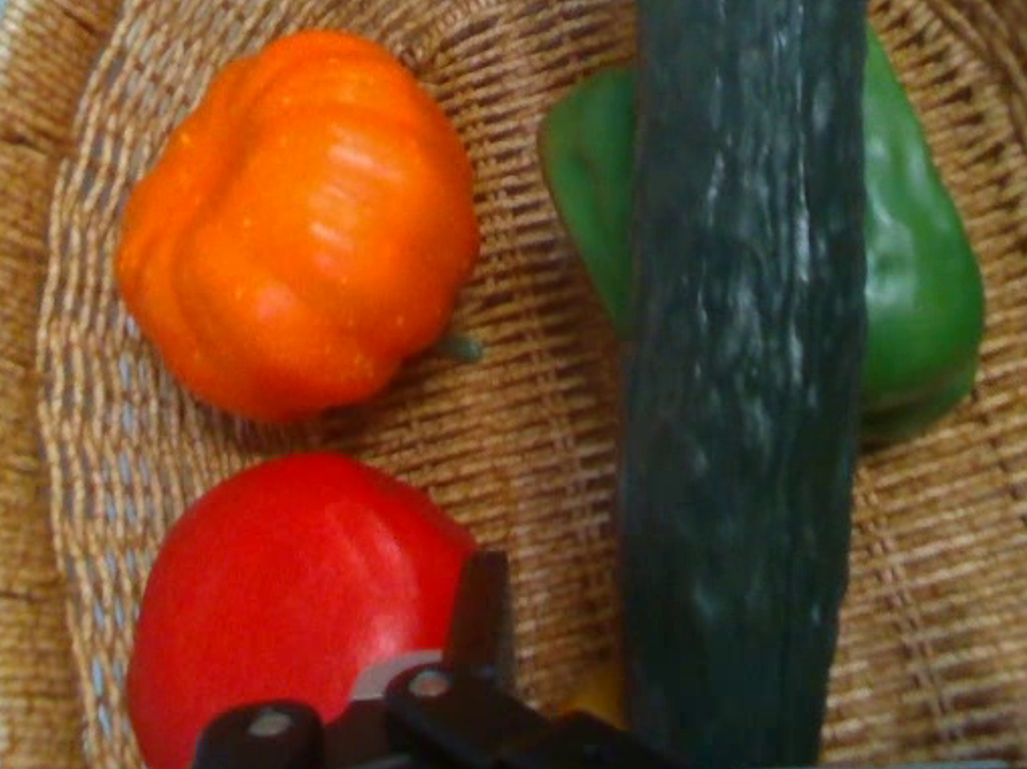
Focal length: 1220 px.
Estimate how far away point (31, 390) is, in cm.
25.2
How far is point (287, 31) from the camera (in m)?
0.290
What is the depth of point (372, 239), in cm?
22.6
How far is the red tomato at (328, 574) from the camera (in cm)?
21.2
